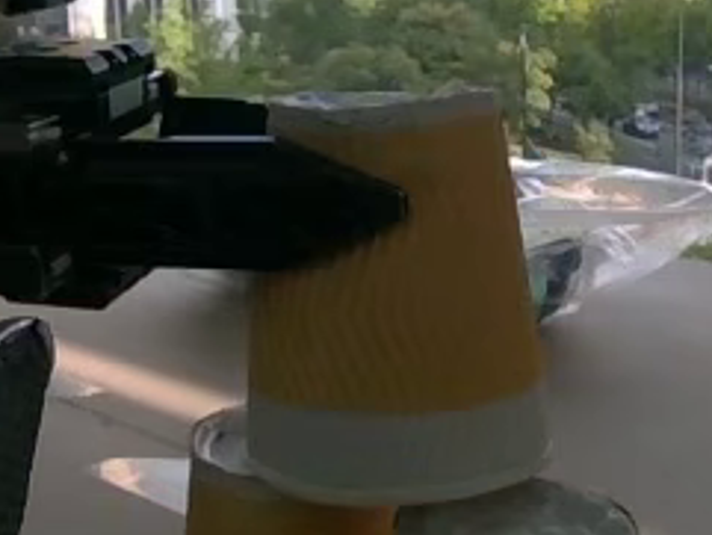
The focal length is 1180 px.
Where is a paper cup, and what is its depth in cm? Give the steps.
Pixel: (397, 347)
Edges: (386, 96), (400, 503)
Size in the image = sqrt((400 - 386)^2 + (503 - 96)^2) = 407 px
Real size: about 8.5 cm
Distance = focal length * real size / size in the image = 1180 * 8.5 / 407 = 24.6 cm
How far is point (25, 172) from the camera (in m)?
0.260
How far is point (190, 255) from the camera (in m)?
0.255
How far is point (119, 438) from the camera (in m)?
0.481
